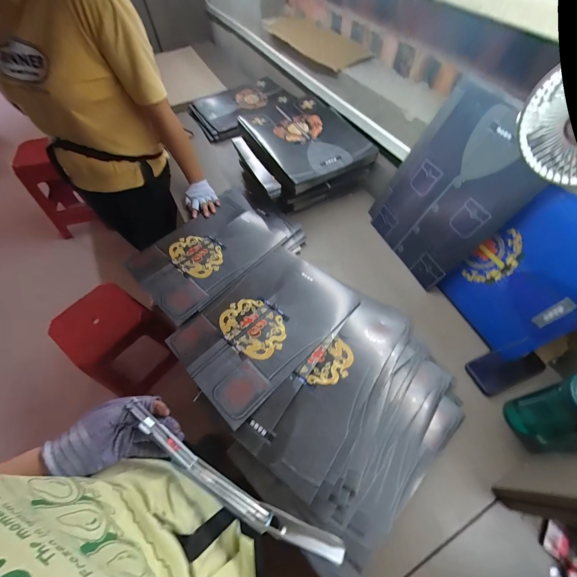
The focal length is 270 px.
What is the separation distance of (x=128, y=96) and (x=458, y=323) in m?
1.07

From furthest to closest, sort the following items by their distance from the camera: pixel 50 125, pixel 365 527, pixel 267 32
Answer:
pixel 267 32
pixel 50 125
pixel 365 527

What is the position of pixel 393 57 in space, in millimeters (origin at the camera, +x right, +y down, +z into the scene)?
(354, -779, 924)

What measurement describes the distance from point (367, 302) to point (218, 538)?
515mm

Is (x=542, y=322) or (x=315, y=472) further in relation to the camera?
(x=542, y=322)

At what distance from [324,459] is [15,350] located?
233.5cm

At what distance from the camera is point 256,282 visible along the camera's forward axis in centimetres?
73.0

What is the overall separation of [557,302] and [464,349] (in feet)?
0.66

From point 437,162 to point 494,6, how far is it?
892mm

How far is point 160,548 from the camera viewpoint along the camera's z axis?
28.0cm

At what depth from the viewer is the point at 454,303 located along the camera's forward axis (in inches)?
28.15

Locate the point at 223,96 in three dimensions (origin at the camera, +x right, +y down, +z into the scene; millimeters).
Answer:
(-298, -880, 1257)

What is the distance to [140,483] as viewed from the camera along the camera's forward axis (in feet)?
1.16

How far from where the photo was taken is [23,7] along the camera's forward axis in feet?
2.03

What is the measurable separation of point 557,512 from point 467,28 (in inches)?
39.96

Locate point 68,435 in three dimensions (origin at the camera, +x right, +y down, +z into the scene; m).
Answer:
(-0.263, 0.176, 0.327)

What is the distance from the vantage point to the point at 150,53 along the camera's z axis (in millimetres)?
725

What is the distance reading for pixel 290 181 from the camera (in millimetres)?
791

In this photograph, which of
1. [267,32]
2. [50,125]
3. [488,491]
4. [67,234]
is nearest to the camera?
[488,491]

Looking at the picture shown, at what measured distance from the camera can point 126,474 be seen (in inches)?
14.07

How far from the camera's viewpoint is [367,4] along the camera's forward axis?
805mm

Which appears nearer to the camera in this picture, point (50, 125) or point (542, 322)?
point (542, 322)

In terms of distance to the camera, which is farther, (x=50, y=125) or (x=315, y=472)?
(x=50, y=125)
